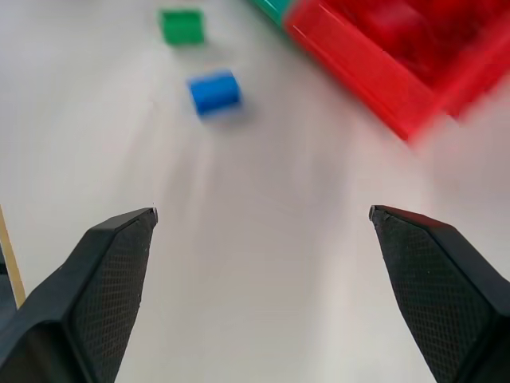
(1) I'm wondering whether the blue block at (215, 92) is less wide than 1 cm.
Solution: no
